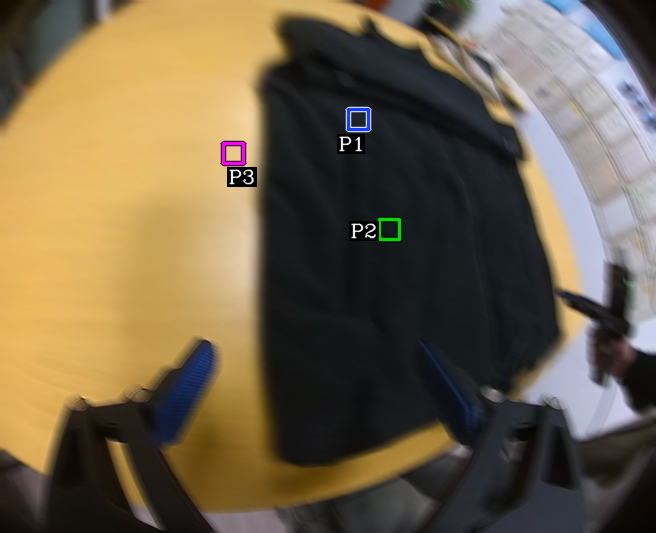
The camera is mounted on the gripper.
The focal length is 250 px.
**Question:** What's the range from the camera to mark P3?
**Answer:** About 19.0 cm from the camera.

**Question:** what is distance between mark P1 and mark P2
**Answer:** Straight line: 13.7 cm.

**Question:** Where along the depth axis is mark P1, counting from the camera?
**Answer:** Looks like 24.3 cm.

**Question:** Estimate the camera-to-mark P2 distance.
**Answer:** Roughly 21.5 cm from the viewpoint.

